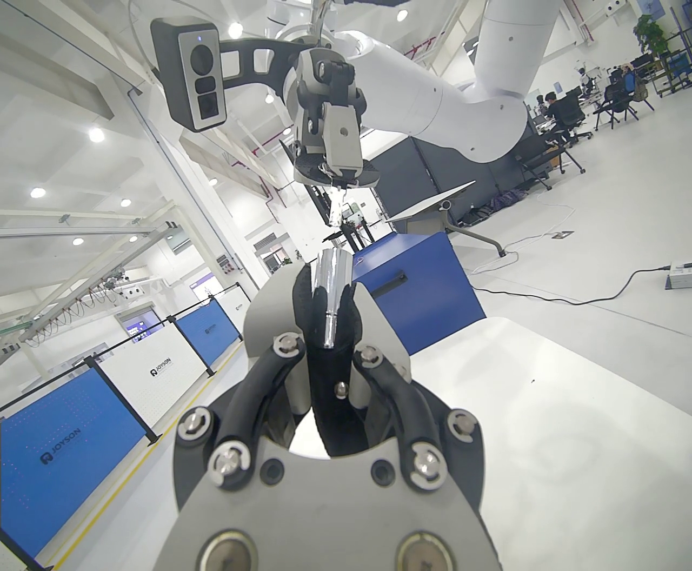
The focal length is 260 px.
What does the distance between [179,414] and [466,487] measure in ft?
13.229

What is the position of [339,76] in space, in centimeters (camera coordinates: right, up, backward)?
(0.6, 14.2, -16.6)

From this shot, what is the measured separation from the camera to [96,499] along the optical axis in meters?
2.091

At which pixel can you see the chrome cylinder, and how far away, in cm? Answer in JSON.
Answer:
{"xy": [331, 301], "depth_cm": 12.2}

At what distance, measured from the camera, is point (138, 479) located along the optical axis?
2156mm

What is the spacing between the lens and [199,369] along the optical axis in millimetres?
4074

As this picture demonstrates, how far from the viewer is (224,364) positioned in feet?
14.413

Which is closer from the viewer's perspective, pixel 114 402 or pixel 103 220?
pixel 114 402

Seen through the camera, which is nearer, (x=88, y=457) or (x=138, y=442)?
(x=88, y=457)

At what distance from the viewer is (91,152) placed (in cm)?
399.1

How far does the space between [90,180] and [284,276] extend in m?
6.331

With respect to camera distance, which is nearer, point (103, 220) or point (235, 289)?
point (103, 220)

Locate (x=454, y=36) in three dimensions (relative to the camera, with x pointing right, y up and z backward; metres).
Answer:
(2.865, 5.864, -5.543)

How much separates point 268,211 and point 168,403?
5.534 meters

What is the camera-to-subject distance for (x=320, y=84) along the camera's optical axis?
0.568 ft

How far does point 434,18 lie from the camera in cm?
514.5

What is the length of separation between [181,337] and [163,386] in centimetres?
91.8

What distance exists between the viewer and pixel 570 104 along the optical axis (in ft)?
12.707
